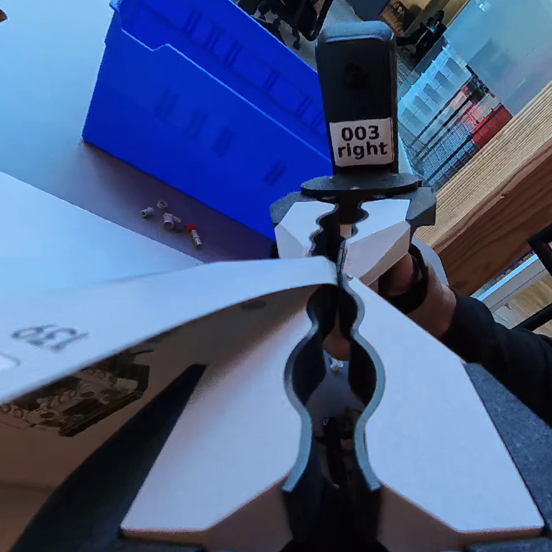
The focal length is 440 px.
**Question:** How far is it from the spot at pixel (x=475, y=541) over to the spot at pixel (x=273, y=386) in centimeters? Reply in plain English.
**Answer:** They're about 4.7 cm apart.

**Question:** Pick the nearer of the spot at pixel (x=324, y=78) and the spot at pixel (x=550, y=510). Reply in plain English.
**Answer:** The nearer one is the spot at pixel (x=550, y=510).

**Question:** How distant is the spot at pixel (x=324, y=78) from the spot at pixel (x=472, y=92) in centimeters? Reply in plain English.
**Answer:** About 471.4 cm, straight-line.

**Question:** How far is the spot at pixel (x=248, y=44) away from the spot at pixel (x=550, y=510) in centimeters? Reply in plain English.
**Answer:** It's about 53.1 cm.

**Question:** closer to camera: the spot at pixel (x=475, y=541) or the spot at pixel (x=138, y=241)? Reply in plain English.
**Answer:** The spot at pixel (x=475, y=541).

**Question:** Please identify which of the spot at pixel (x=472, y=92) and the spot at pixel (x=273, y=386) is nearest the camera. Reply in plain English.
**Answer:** The spot at pixel (x=273, y=386) is nearer.

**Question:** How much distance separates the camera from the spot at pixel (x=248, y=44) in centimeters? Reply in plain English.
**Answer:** About 50.7 cm.

